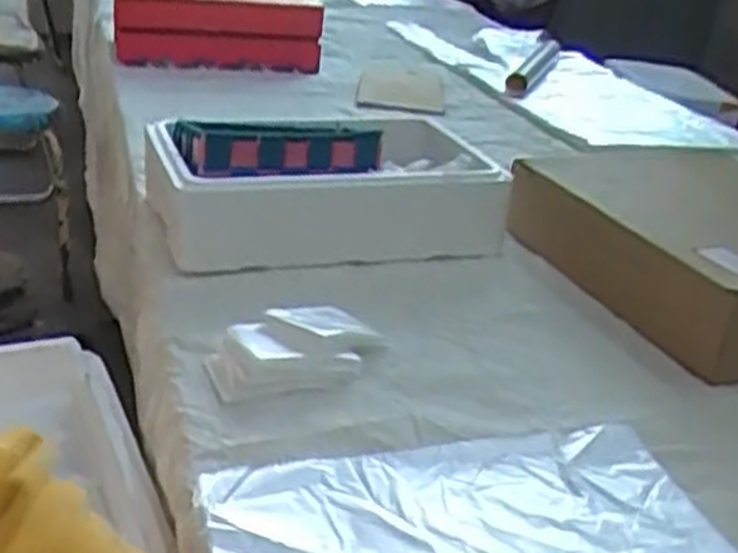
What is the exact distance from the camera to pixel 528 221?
34.63 inches

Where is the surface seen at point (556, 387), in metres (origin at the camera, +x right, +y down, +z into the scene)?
(0.136, 0.081, 0.699)

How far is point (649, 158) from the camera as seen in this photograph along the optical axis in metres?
1.325

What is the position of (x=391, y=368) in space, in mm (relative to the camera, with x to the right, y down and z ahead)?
(17, 69, 714)

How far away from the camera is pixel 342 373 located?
0.691 m

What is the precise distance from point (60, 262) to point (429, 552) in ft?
4.960

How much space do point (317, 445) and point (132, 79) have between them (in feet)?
3.153

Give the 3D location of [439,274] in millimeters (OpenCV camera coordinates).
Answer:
(65, -2, 885)

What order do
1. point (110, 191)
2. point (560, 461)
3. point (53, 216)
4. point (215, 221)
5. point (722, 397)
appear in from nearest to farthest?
point (560, 461)
point (722, 397)
point (215, 221)
point (110, 191)
point (53, 216)

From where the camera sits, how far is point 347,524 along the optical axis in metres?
0.559

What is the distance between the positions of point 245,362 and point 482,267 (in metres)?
0.296

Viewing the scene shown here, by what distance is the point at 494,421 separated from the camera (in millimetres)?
666

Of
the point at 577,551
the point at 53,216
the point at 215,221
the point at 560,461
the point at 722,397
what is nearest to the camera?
the point at 577,551

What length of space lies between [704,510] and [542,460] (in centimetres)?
10.2

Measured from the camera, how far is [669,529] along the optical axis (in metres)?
0.573

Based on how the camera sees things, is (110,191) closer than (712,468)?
No

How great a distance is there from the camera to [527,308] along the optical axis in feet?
2.708

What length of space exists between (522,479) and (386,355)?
160 mm

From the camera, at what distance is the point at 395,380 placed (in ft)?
2.286

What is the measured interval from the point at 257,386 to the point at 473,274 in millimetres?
295

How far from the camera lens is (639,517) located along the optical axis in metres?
0.581

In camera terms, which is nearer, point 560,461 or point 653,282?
point 560,461

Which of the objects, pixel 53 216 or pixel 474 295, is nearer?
pixel 474 295
